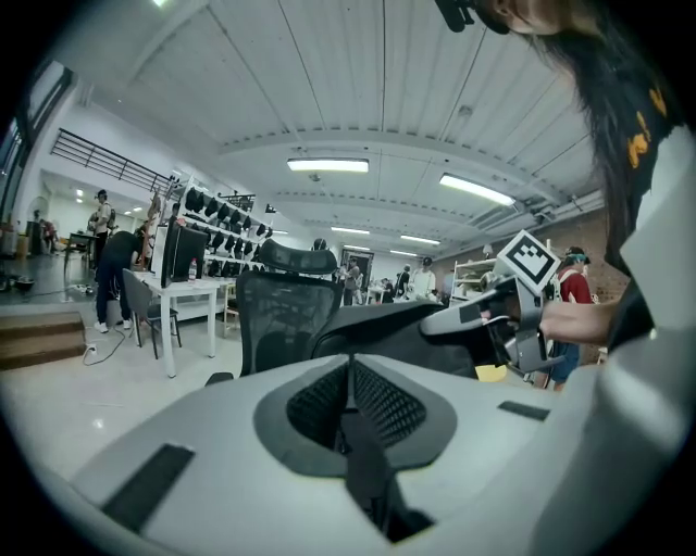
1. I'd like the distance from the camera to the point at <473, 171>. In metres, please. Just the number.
1.779
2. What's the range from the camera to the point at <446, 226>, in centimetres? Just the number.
380.6
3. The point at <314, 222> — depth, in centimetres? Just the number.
481.5
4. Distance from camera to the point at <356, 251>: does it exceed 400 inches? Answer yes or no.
No.
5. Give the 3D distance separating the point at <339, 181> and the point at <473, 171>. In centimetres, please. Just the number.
232.6
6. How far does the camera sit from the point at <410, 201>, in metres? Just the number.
3.216
